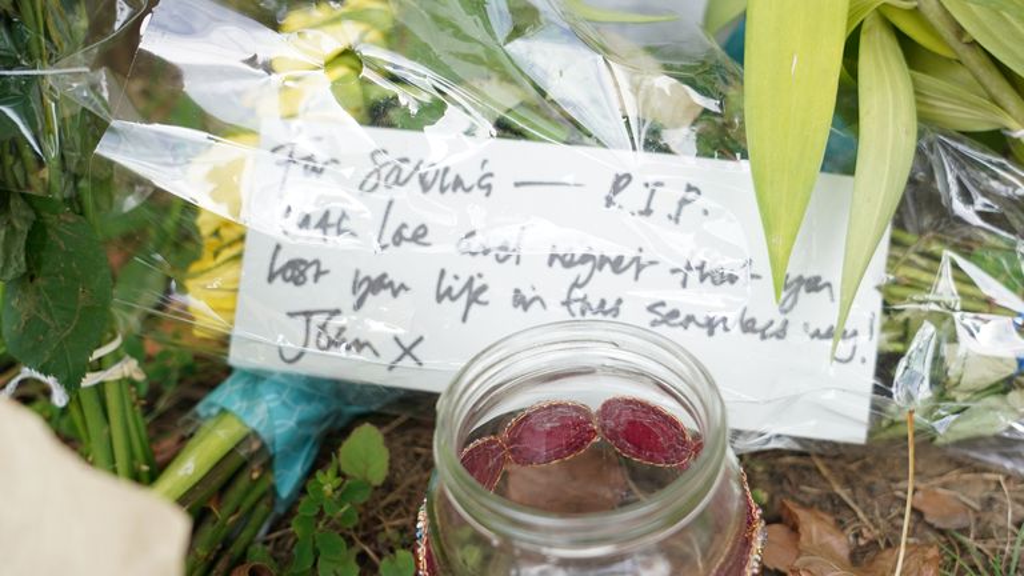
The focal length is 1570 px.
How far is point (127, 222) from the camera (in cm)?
48.2
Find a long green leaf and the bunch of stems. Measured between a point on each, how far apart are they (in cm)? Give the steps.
Long green leaf: pixel (876, 152), depth ≈ 44.3 cm
Bunch of stems: pixel (114, 427), depth ≈ 48.2 cm
Offset in the image plane ≈ 23.9 cm
Depth offset = 48.2 − 44.3 = 3.9 cm
Straight-line distance = √(offset in the image plane² + depth offset²) = √(23.9² + 3.9²) = 24.2 cm
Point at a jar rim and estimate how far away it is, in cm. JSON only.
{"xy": [594, 523], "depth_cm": 35.6}
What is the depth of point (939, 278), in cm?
46.9
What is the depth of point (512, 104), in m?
0.472
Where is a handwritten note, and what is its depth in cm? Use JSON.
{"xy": [540, 259], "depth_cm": 46.9}
